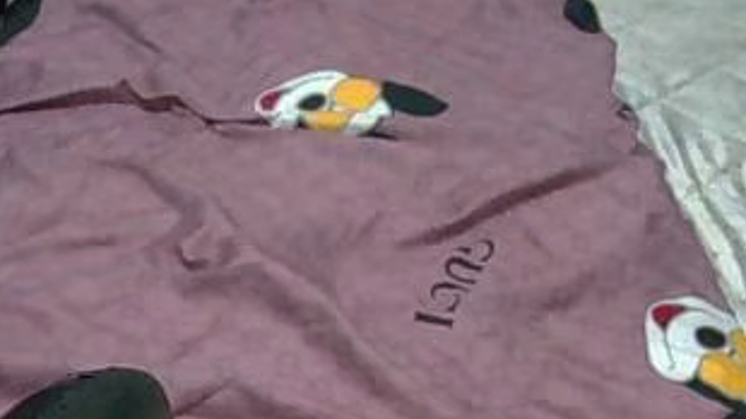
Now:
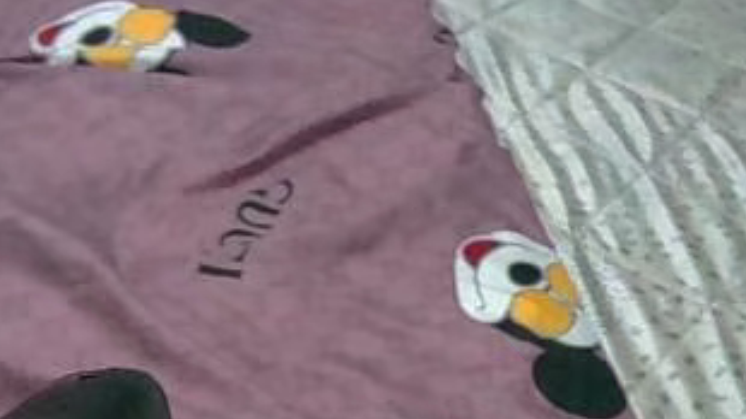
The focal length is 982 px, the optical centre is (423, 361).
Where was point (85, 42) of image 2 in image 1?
[303, 107]
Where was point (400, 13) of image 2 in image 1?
[585, 90]
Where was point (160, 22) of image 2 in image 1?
[368, 92]
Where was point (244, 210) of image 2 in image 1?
[451, 265]
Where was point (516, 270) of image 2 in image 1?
[702, 334]
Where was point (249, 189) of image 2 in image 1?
[454, 246]
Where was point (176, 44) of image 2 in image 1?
[383, 112]
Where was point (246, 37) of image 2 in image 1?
[445, 107]
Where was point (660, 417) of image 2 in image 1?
out of view
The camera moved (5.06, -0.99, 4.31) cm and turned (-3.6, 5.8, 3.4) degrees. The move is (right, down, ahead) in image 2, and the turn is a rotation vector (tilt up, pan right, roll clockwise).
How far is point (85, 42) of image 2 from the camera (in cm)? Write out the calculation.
Match in image 1: (303, 107)
Lens distortion: small
Corrected for the turn = (303, 107) rotated by (3.6, -5.8, -3.4) degrees = (180, 45)
Disparity in x = 180 - 85 = 95 px
Pixels from centre = 180 - 423 = -243 px
Depth = (focal length · move right - pixels from centre · move ahead) / disparity = (982 · 5.06 - (-243) · 4.31) / 95 = (4968.92 - (-1047.33)) / 95 = 6016.25 / 95 = 63.3 cm
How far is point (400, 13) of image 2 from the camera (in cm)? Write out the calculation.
Match in image 1: (585, 90)
Lens distortion: small
Corrected for the turn = (585, 90) rotated by (3.6, -5.8, -3.4) degrees = (468, 19)
Disparity in x = 468 - 400 = 68 px
Pixels from centre = 468 - 423 = 45 px
Depth = (focal length · move right - pixels from centre · move ahead) / disparity = (982 · 5.06 - 45 · 4.31) / 68 = (4968.92 - 193.95) / 68 = 4774.97 / 68 = 70.2 cm
